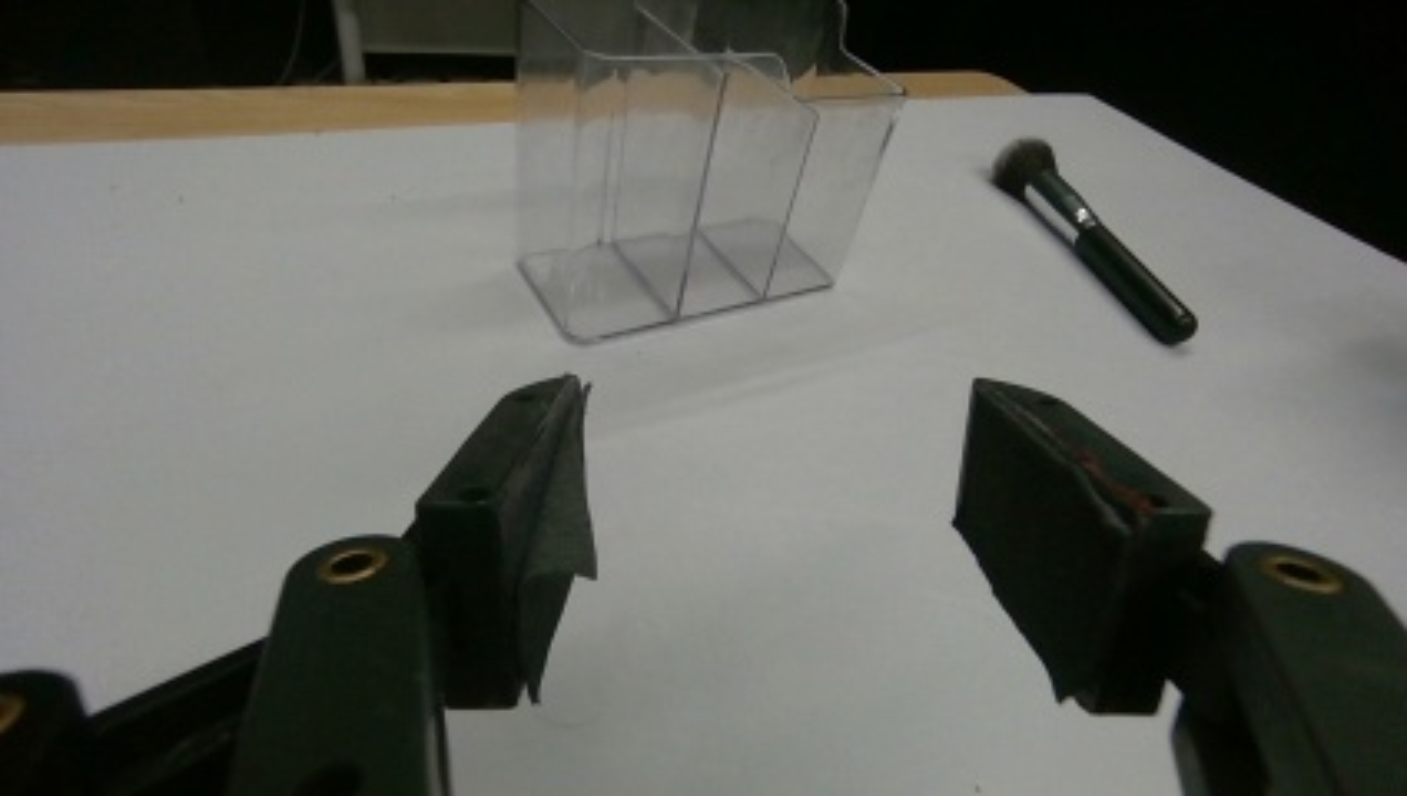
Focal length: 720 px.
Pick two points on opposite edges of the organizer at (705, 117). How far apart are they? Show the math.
Real size ~ 13.1 cm
Edges: (519, 170), (874, 170)
Size in pixels = 874 - 519 = 355 px
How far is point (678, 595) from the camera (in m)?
0.191
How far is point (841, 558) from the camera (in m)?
0.211
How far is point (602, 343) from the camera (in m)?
0.260
